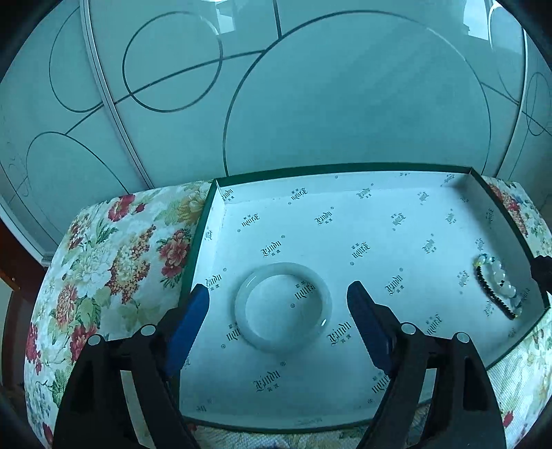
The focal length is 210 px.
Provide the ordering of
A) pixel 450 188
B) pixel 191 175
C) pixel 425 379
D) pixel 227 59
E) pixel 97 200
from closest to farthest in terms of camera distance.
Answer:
1. pixel 425 379
2. pixel 227 59
3. pixel 450 188
4. pixel 191 175
5. pixel 97 200

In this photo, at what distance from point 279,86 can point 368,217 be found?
0.185 metres

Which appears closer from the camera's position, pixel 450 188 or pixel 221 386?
pixel 221 386

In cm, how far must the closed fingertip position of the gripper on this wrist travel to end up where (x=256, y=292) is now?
3.6

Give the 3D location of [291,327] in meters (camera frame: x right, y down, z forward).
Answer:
(0.009, 0.068, 0.138)

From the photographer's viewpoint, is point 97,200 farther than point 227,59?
Yes

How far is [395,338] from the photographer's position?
6.6 centimetres

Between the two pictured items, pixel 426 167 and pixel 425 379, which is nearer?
pixel 425 379

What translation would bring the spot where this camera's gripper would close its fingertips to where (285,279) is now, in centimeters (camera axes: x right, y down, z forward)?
(0.5, 0.4, 3.3)

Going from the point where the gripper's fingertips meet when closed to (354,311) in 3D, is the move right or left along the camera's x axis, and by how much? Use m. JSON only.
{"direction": "right", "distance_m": 0.040}

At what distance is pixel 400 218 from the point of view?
189 millimetres

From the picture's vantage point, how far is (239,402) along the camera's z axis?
4.13 inches

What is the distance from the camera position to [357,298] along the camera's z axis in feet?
0.319

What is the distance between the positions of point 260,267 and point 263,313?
0.040 meters

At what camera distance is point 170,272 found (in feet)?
0.596

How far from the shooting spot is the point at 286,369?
0.391ft

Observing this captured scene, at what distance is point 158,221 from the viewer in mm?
231

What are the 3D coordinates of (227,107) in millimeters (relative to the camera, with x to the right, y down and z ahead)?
(-67, -160, 235)

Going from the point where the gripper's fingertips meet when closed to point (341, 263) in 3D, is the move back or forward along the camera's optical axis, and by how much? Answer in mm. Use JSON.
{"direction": "forward", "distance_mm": 37}

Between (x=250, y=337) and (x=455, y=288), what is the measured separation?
17.6 centimetres

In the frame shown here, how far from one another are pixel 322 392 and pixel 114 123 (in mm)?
417

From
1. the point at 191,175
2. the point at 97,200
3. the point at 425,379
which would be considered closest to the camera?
the point at 425,379

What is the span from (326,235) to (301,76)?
189mm

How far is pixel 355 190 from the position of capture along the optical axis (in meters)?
0.219

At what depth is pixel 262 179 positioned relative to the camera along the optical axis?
0.688ft

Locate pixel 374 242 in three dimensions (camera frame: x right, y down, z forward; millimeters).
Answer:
(85, 10, 176)

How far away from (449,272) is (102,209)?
49.2 cm
